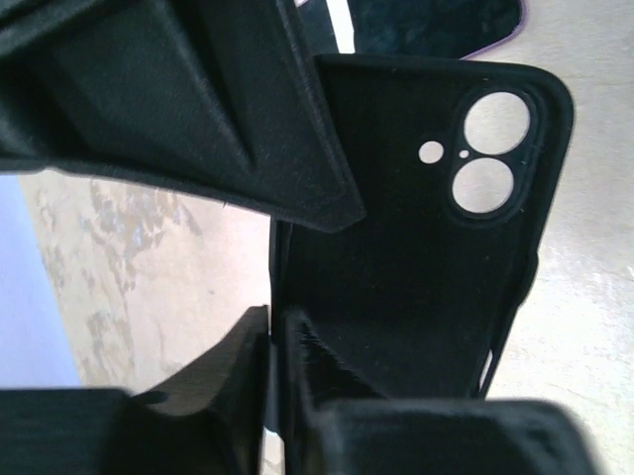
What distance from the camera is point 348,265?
0.14 metres

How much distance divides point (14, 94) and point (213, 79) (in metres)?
0.04

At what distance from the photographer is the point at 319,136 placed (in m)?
0.11

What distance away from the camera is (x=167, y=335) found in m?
0.44

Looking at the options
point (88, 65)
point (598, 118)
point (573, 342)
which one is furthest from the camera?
point (573, 342)

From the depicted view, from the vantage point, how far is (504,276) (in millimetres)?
147

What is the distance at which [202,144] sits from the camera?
100 mm

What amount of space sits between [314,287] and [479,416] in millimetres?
113

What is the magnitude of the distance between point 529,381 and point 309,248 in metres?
0.18

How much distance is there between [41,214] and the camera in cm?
52.8

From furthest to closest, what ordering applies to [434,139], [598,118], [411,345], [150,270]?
[150,270]
[598,118]
[411,345]
[434,139]

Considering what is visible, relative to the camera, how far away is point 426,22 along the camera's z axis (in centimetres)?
22.5

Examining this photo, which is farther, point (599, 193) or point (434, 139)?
point (599, 193)

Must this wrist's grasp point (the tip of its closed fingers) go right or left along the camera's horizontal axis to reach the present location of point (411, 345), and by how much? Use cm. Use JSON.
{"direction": "right", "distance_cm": 4.8}

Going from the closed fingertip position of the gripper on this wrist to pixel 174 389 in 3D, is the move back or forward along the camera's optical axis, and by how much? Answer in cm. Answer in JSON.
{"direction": "back", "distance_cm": 7.3}

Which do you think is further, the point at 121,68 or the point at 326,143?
the point at 326,143

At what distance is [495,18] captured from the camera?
208 millimetres

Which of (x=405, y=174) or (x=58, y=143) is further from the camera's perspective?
(x=405, y=174)

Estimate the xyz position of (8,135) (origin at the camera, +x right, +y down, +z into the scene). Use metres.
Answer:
(-0.059, -0.020, 0.079)

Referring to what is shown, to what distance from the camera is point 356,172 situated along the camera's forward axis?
0.14 meters

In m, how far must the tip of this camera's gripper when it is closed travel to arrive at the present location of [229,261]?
0.22

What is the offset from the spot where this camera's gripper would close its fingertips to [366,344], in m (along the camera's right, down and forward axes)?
(0.031, 0.012, 0.006)

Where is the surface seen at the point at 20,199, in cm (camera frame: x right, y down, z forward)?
(-41.3, -5.3, 57.2)

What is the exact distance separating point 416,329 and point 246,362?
78 mm

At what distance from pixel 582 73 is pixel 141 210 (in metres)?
0.36

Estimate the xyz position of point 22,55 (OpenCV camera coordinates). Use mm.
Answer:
(-52, -32, 72)

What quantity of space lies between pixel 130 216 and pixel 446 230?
0.36 m
